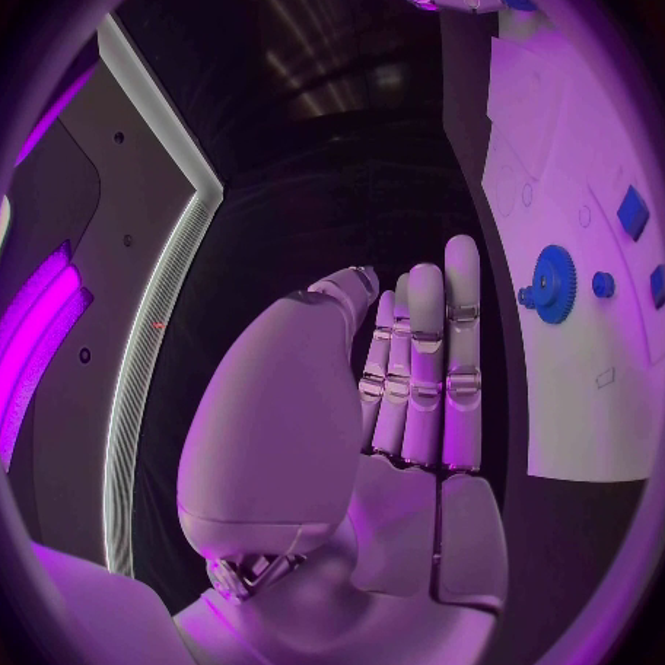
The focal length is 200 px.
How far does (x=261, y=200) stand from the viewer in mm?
1160

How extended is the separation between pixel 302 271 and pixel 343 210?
1.064 feet

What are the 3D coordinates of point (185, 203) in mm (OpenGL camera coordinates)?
(-1149, 823, -1192)

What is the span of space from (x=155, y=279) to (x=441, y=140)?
2.01 meters

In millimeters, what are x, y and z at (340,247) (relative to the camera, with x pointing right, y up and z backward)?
(36, 304, -854)

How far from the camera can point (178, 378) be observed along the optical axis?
0.96m

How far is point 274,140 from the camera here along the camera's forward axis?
116.5 centimetres

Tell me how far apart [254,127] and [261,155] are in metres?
0.19

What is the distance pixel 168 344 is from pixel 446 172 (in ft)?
6.11

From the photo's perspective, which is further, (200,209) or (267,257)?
(200,209)

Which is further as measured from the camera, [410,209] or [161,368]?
[161,368]

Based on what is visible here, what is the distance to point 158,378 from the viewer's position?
102.1 centimetres

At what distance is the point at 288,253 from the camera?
940 mm

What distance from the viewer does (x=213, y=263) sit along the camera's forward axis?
1128 mm

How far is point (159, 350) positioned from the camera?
1.08 metres

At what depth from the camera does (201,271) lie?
114.8 cm
